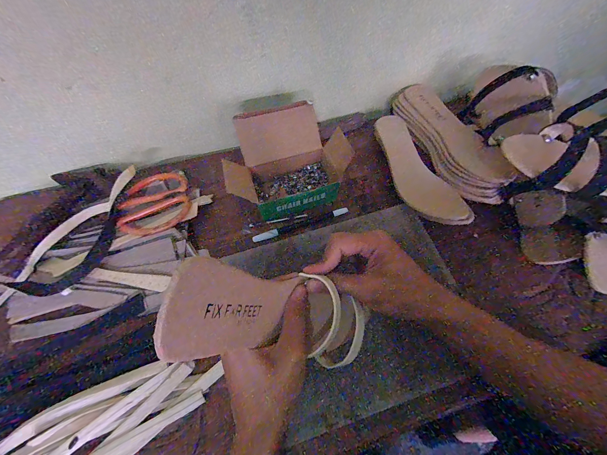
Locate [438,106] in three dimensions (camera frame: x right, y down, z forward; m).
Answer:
(0.229, -0.207, 0.441)

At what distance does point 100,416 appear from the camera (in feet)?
0.863

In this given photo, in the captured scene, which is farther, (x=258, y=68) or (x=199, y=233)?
(x=258, y=68)

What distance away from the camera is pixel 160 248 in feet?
1.092

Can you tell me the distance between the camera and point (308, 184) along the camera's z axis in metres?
0.397

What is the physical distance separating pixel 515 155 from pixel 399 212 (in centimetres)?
16.3

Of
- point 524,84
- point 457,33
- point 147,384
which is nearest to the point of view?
point 147,384

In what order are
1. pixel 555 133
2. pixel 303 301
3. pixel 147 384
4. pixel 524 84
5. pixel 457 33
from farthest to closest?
pixel 457 33 > pixel 524 84 > pixel 555 133 > pixel 147 384 > pixel 303 301

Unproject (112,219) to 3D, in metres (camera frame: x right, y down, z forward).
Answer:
(-0.255, -0.011, 0.346)

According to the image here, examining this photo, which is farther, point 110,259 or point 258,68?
point 258,68

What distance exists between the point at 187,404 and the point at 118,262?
7.34 inches

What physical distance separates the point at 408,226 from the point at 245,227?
234 mm

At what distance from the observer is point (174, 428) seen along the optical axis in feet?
0.897

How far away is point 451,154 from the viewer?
40.4cm

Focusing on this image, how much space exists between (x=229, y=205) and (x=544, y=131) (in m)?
0.420

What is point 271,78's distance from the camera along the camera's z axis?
0.422 m

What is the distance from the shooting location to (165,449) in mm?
266

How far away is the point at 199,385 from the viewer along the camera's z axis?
274 millimetres

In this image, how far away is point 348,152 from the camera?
427 millimetres

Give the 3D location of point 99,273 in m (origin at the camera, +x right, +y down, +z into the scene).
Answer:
(-0.251, 0.056, 0.319)

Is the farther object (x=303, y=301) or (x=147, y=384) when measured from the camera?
(x=147, y=384)

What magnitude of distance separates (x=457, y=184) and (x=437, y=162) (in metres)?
0.049
